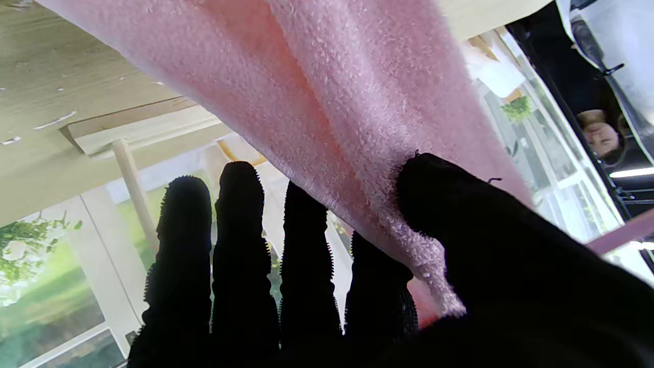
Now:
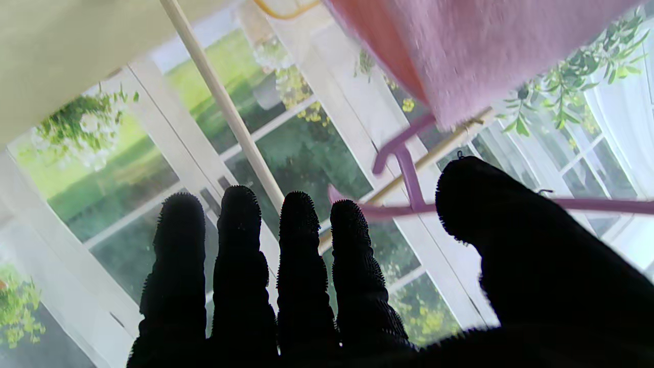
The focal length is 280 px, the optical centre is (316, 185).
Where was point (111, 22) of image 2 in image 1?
[69, 174]
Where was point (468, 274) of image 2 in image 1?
out of view
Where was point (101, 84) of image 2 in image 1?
[43, 212]
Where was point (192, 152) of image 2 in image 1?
[127, 287]
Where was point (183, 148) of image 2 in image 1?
[118, 283]
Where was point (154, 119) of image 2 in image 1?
[93, 249]
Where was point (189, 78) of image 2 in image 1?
hidden
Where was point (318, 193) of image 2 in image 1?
hidden
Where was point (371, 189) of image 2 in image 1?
hidden
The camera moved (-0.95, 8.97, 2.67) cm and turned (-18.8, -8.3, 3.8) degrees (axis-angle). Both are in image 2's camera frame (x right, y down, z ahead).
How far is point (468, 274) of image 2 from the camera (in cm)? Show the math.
Same point in image 1: out of view, so can't triangulate
Depth ≈ 60.1 cm
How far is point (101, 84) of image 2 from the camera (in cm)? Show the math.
Same point in image 1: (43, 212)
Lens distortion: small
With the camera's turn undone = (43, 212) rotated by (18.8, 8.3, -3.8) degrees = (109, 136)
Shift in y = 136 − 84 = 52 px
Pixels from centre = 136 − 185 = -49 px
Depth = (focal length × move down − pixels from centre × move ahead) / shift = (280 × 8.97 − (-49) × 2.67) / 52 = (2511.6 − (-130.83)) / 52 = 2642.43 / 52 = 50.8 cm
